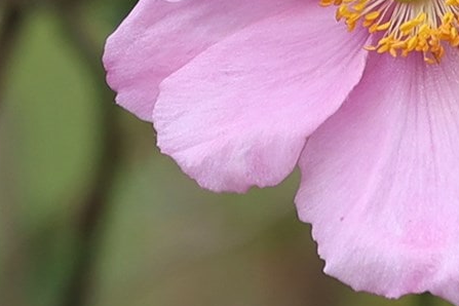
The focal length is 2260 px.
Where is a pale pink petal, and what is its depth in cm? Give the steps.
Position in the image: (407, 186)
Edge pixels: (376, 56), (433, 293)
Size in the image = √((433 − 376)² + (293 − 56)²) = 244 px
Physical size ≈ 2.4 cm
Distance from the camera = focal length × physical size / size in the image = 2260 × 2.4 / 244 = 22.2 cm
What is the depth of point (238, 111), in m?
0.22
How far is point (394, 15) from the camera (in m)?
0.24
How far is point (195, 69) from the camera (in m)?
0.22
